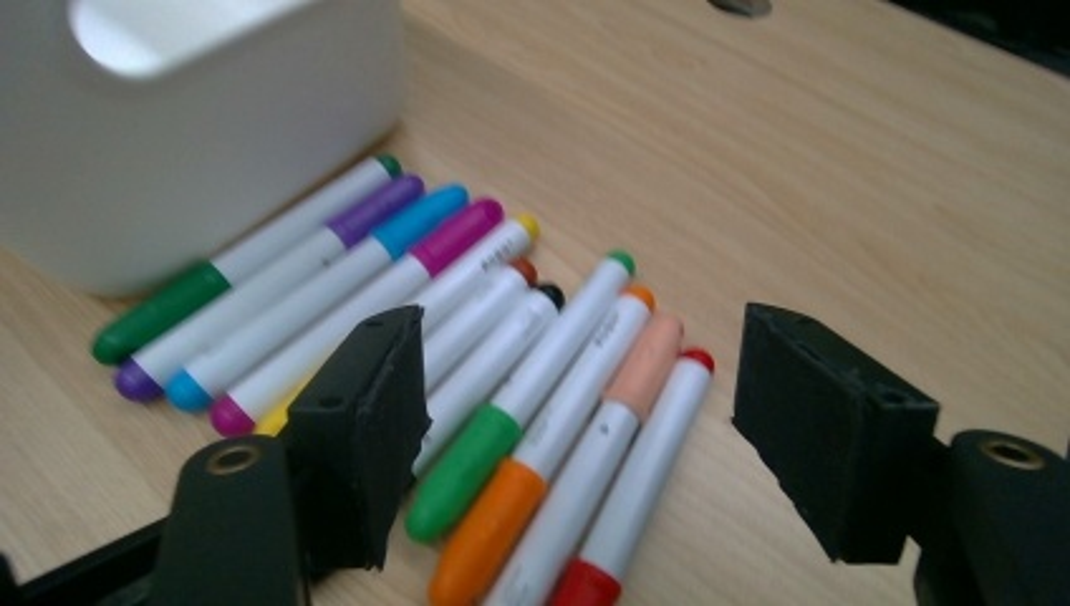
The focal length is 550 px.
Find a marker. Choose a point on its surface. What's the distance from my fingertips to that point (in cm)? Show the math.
Where the fingertips would meet: pixel (577, 345), depth ≈ 11.2 cm
Marker: pixel (203, 284), depth ≈ 19.7 cm
Ahead = object depth − fingertip depth = 19.7 − 11.2 = 8.5 cm
Right of the fingertips ≈ -12.8 cm
Down from the fingertips ≈ -1.6 cm
Distance = √(ahead² + right² + down²) = √(8.5² + (-12.8)² + (-1.6)²) = 15.4 cm
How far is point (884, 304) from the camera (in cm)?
24.3
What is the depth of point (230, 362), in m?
0.184
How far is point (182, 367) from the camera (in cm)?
18.2
